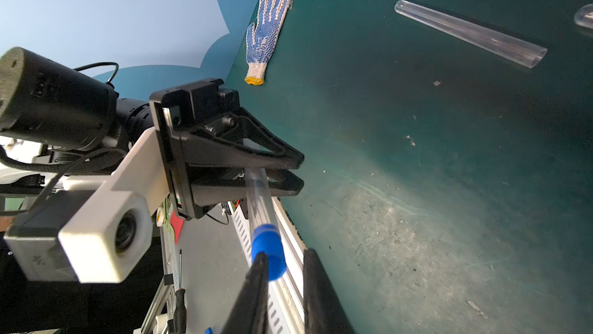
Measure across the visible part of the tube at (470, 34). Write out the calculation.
Real size ≈ 15.0 cm
Endpoints: (395, 9), (541, 59)
Size in pixels = √((541 - 395)² + (59 - 9)²) = 154 px
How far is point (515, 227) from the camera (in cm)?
18.0
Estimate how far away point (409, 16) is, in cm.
27.5
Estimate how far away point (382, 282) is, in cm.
24.8
